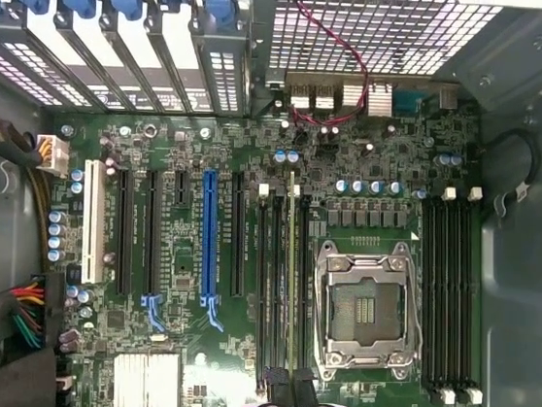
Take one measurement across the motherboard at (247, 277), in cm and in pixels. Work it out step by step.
Physical span ≈ 30.7 cm
Endpoints: (68, 282), (479, 272)
Span in pixels = √((479 − 68)² + (282 − 272)²) = 411 px
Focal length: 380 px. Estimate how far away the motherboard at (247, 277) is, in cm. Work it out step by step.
Depth = focal length × physical span ÷ span in pixels = 380 × 30.7 ÷ 411 = 28.4 cm
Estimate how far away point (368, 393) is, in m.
0.286
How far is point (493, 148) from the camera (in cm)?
28.2
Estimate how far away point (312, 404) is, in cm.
11.8
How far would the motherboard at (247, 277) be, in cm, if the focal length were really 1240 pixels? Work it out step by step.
Depth = focal length × physical span ÷ span in pixels = 1240 × 30.7 ÷ 411 = 92.6 cm
